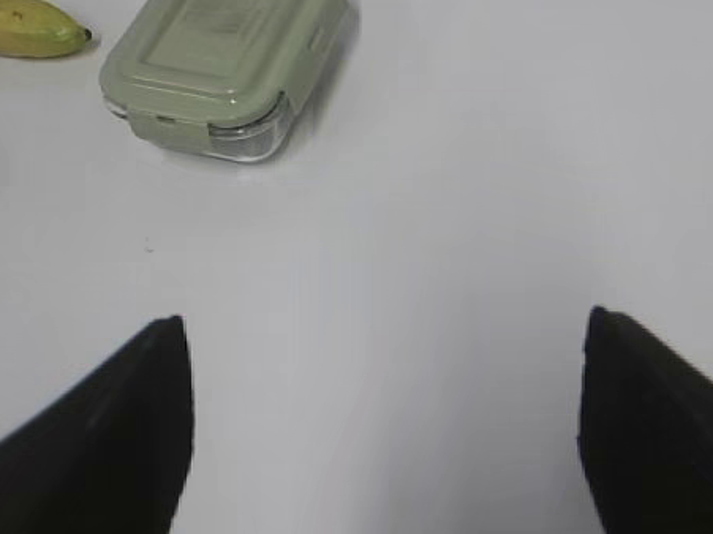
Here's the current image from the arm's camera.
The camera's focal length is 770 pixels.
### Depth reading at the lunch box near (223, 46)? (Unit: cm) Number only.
40.2

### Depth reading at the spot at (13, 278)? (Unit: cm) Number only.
41.5

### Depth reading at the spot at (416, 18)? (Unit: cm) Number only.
47.9

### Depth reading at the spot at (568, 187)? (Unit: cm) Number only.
40.2

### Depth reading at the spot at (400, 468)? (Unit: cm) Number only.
34.1

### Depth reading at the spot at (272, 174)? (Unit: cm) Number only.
42.9

